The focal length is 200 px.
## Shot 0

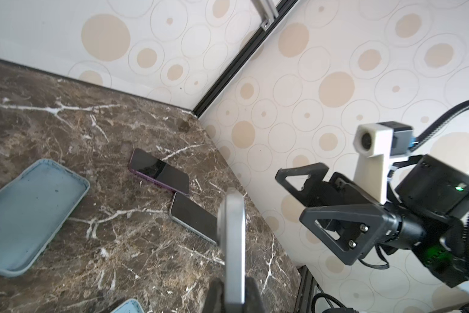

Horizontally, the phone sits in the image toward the left.
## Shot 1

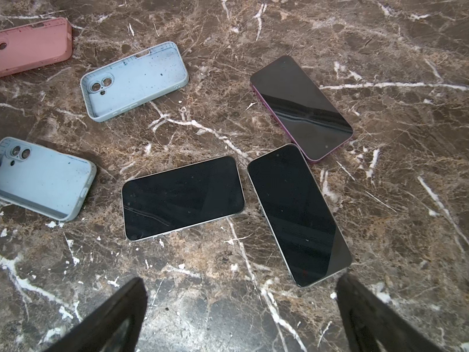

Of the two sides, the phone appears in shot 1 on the right.
